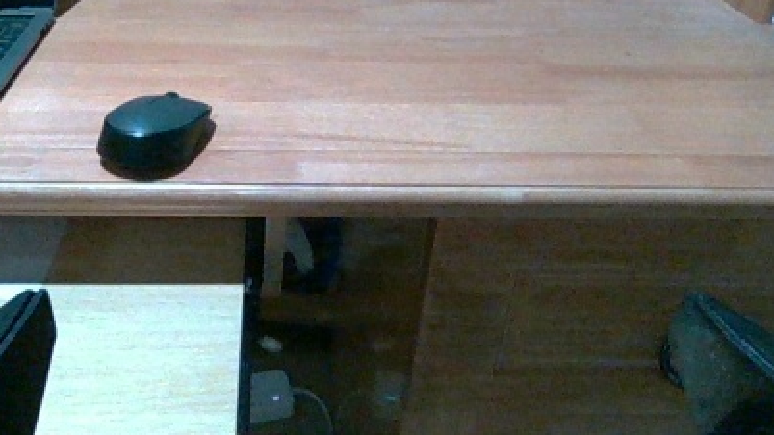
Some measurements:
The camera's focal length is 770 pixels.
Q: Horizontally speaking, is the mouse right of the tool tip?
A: Nope
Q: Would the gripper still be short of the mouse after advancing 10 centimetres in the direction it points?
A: Yep
